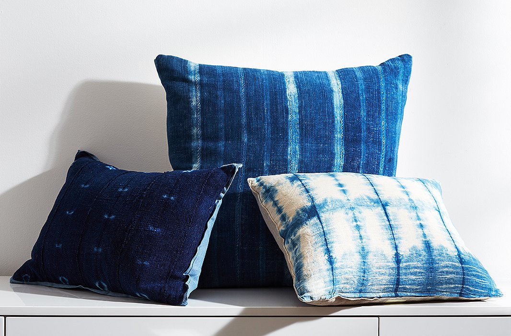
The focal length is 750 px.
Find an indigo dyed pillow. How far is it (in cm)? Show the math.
Location: (277, 142)
Edges: (175, 167), (410, 61)
Size in the image = √((410 − 175)² + (167 − 61)²) = 258 px
Real size ≈ 56.9 cm
Distance = focal length × real size ÷ size in the image = 750 × 56.9 ÷ 258 = 165.4 cm
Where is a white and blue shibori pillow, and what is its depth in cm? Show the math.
Location: (369, 238)
Edges: (258, 203), (500, 291)
Size in the image = √((500 − 258)² + (291 − 203)²) = 258 px
Real size ≈ 50.1 cm
Distance = focal length × real size ÷ size in the image = 750 × 50.1 ÷ 258 = 145.6 cm
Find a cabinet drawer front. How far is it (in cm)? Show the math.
Location: (192, 327)
Edges: (5, 324), (376, 327)
Size in the image = √((376 − 5)² + (327 − 324)²) = 371 px
Real size ≈ 71.5 cm
Distance = focal length × real size ÷ size in the image = 750 × 71.5 ÷ 371 = 144.5 cm
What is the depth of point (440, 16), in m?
1.906
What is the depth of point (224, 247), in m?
1.613
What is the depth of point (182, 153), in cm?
166.3
